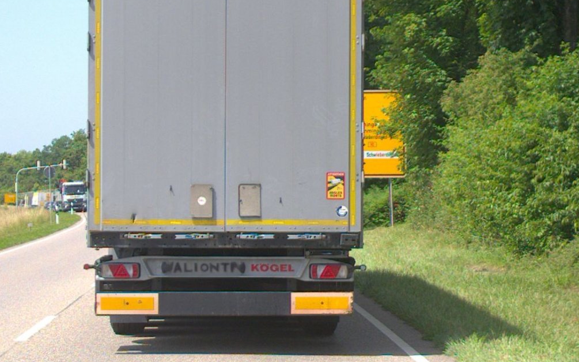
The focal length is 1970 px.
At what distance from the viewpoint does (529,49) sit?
155 ft

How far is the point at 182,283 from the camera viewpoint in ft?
61.0

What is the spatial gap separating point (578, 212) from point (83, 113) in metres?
18.8

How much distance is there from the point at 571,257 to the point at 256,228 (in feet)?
56.6

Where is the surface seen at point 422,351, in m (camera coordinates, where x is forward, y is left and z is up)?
(19.07, -1.28, -1.63)

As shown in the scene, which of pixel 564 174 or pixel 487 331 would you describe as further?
pixel 564 174

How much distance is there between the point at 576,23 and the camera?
46493mm

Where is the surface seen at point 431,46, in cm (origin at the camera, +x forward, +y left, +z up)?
(5930, -422, 400)

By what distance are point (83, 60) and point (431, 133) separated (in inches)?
1711

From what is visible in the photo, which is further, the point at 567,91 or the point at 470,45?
the point at 470,45

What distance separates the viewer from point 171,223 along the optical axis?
17.4 metres

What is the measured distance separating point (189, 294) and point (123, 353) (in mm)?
838

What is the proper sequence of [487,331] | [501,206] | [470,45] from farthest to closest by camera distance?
[470,45] > [501,206] > [487,331]

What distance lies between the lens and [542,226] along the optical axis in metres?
36.7

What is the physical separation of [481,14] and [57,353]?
137 feet

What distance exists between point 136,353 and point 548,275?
14.3 m

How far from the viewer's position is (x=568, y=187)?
36.0 meters

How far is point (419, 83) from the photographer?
204 feet

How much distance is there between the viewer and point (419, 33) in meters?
60.2

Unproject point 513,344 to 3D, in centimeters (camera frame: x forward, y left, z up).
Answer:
(1878, -212, -154)

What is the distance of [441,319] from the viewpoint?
2193 centimetres

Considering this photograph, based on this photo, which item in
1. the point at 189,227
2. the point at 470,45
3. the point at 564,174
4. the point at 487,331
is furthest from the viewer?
the point at 470,45
